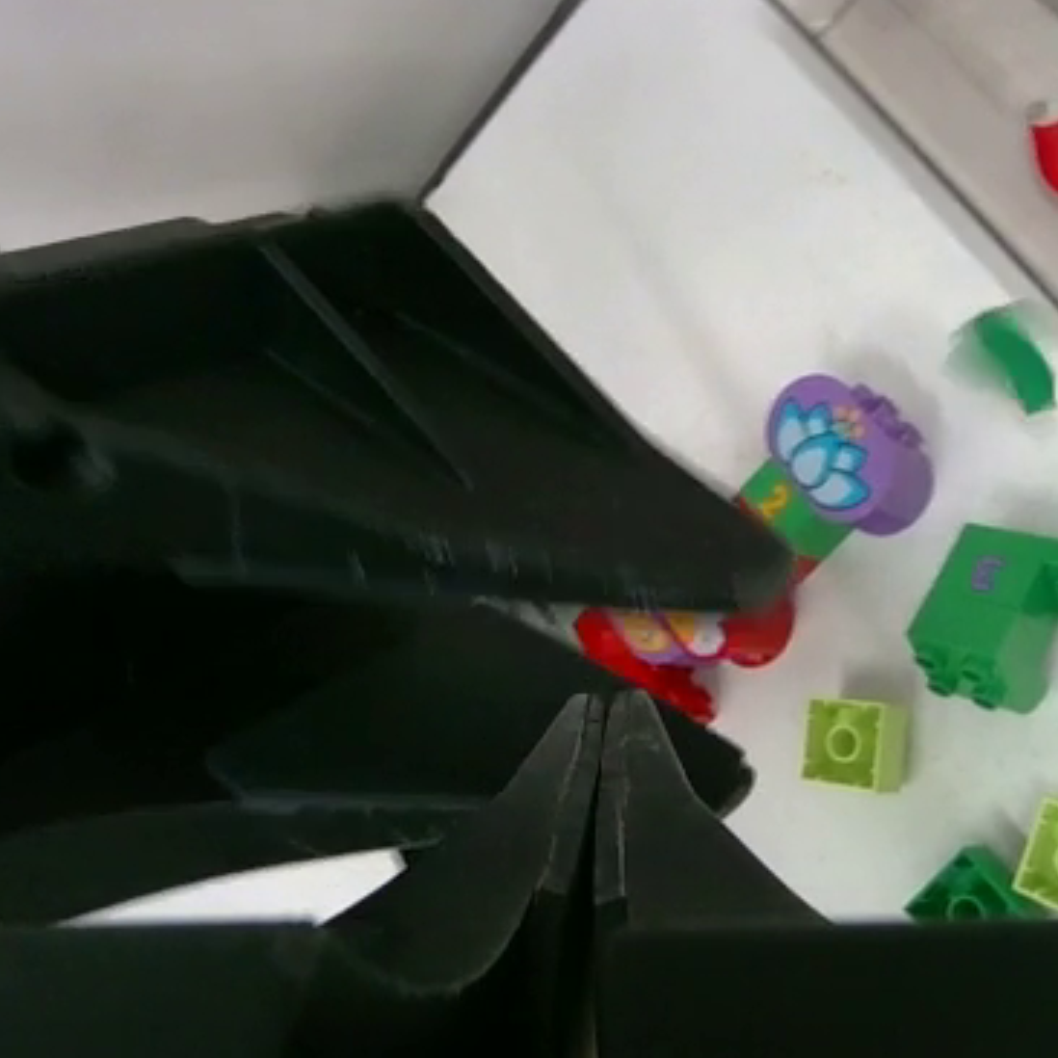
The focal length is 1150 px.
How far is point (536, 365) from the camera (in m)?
0.15
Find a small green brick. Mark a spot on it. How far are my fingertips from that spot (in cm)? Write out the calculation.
Where the fingertips would meet: pixel (613, 717), depth ≈ 14.9 cm
Small green brick: pixel (857, 735), depth ≈ 40.2 cm
Ahead = object depth - fingertip depth = 40.2 - 14.9 = 25.3 cm
Right of the fingertips ≈ 7.7 cm
Down from the fingertips ≈ 3.9 cm
Total distance = √(ahead² + right² + down²) = √(25.3² + 7.7² + 3.9²) = 26.7 cm
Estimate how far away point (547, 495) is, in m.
0.13
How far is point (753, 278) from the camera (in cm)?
49.0
